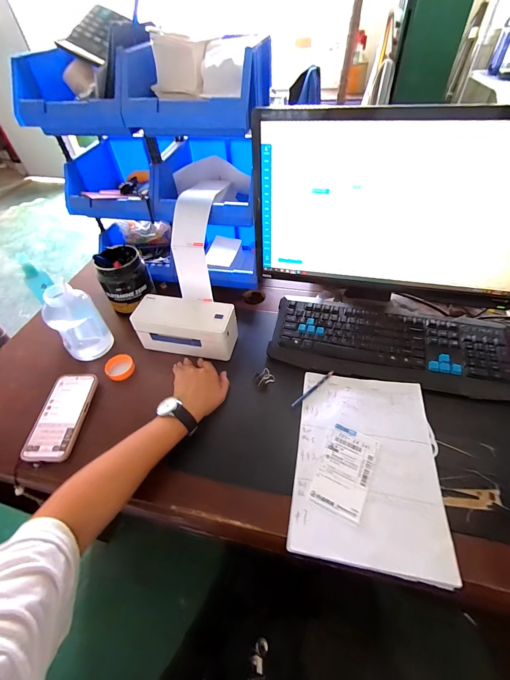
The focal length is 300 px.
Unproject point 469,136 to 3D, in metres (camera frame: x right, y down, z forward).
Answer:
(0.353, -0.335, 0.491)

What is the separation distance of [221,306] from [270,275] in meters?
0.148

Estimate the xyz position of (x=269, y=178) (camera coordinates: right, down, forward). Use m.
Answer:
(0.027, -0.294, 0.541)

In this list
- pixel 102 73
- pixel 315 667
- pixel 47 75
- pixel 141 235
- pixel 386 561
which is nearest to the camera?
pixel 386 561

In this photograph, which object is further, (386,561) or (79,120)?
(79,120)

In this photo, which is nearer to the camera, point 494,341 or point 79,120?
point 494,341

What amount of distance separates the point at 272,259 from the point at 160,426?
0.403 metres

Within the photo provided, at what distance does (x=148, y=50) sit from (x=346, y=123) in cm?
37.0

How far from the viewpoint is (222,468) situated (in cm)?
56.1

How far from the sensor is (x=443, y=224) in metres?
0.567

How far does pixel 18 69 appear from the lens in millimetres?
538

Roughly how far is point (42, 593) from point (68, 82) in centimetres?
86.7

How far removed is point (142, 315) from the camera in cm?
61.9

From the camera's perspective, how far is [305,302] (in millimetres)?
678

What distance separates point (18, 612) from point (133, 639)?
109.2cm

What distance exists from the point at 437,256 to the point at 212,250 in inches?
21.37

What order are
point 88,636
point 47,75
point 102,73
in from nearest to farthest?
point 102,73 → point 47,75 → point 88,636

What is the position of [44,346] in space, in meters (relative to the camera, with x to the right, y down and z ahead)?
(-0.483, 0.014, 0.682)

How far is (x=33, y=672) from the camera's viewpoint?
0.922 feet

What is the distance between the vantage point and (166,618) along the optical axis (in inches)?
40.98

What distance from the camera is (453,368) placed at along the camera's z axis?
0.562 meters

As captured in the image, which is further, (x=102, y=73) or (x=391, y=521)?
(x=102, y=73)

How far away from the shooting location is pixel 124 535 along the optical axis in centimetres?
115.8
